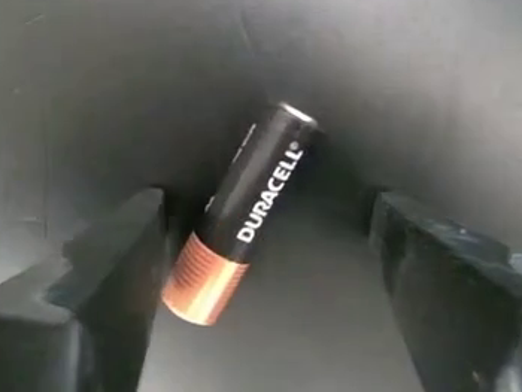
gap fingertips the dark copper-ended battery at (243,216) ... 0.7cm
